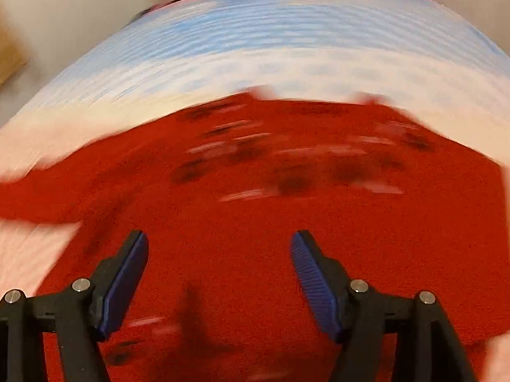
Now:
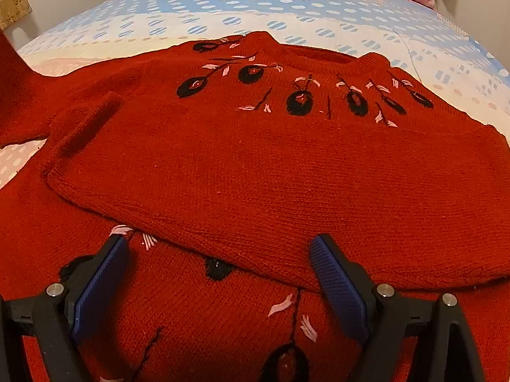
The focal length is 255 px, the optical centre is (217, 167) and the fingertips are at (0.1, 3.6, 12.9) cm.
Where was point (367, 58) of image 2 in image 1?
[364, 104]
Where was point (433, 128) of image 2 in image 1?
[432, 177]
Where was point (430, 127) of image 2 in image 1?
[428, 177]
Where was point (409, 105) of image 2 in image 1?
[407, 156]
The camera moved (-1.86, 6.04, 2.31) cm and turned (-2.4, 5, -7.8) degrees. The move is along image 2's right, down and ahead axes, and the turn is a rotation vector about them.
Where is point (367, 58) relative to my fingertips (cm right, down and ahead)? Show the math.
In image 1: (364, 104)
Lens distortion: too large to triangulate
Depth by eye ≈ 22.4 cm
Right of the camera ≈ 16.3 cm
Down from the camera ≈ -11.9 cm
Offset = (right, down, depth) − fingertips = (16.3, -11.9, 22.4) − (0.1, 3.6, 12.9) = (16.2, -15.5, 9.5) cm
Is that point where the fingertips would close? no
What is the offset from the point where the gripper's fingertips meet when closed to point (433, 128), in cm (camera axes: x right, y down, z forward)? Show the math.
In image 1: (432, 177)
Lens distortion: too large to triangulate
Depth by eye ≈ 15.7 cm
Right of the camera ≈ 18.3 cm
Down from the camera ≈ -3.3 cm
Offset = (right, down, depth) − fingertips = (18.3, -3.3, 15.7) − (0.1, 3.6, 12.9) = (18.2, -6.9, 2.8) cm
Is that point where the fingertips would close? no
